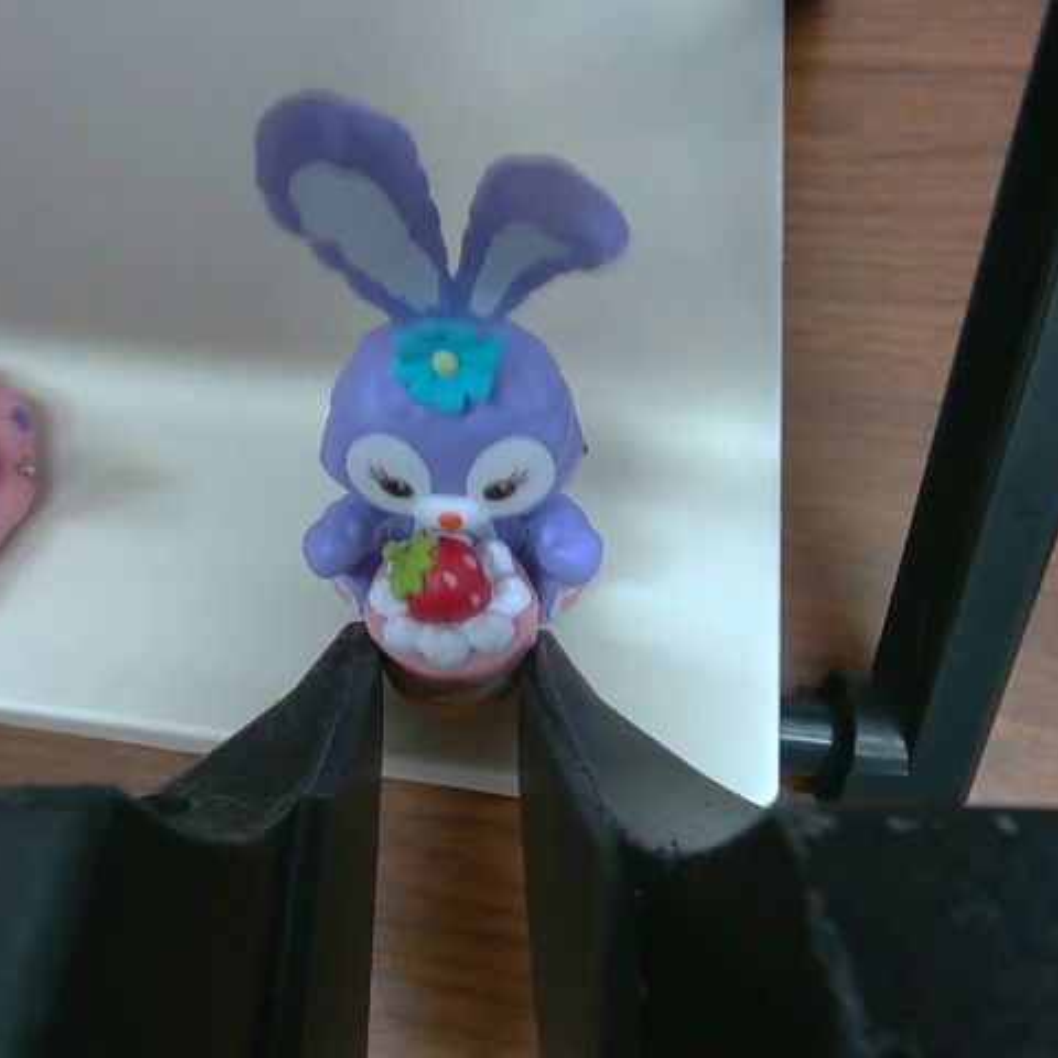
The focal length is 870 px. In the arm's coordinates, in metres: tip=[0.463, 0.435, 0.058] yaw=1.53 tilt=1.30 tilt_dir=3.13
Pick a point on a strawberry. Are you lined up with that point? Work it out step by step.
Strawberry: at (450, 583)
Spot straight below the gripper: (450, 646)
Error right in the picture ≈ 0.004 m
Error up in the picture ≈ -0.001 m
Picture right, in the arm's axes = (cos(yaw), sin(yaw)) = (cos(1.53), sin(1.53)) = (0.041, 0.999)
Picture up, in the arm's axes = (-sin(yaw), cos(yaw)) = (-0.999, 0.041)
Move = error right × picture right + error up × picture up = 0.004 × (0.041, 0.999) + (-0.001) × (-0.999, 0.041) = (0.001, 0.004) m
Goal = tip + move = (0.463, 0.435) + (0.001, 0.004) = (0.464, 0.439) m
Length of the move = √(0.001² + 0.004²) = 0.004 m
Lined up (within 0.02 m)? 0.004 < 0.02, so yes
